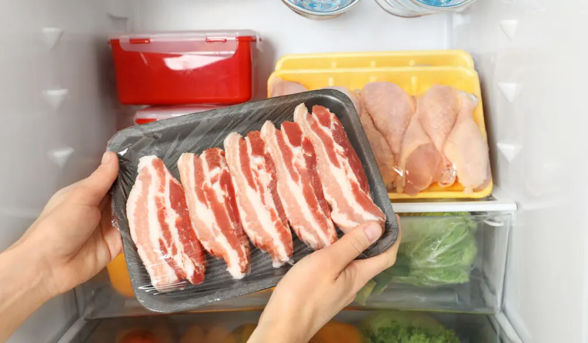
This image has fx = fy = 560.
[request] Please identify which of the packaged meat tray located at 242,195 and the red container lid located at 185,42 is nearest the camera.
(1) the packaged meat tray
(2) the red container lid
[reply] (1) the packaged meat tray
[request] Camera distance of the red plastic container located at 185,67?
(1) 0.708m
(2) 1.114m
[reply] (1) 0.708m
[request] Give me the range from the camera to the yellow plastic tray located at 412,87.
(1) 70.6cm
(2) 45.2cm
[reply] (1) 70.6cm
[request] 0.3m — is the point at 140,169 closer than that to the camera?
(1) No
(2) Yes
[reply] (1) No
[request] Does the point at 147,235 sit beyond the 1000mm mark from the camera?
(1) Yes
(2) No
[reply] (2) No
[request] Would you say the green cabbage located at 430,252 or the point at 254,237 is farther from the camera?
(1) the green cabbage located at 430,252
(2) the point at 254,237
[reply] (1) the green cabbage located at 430,252
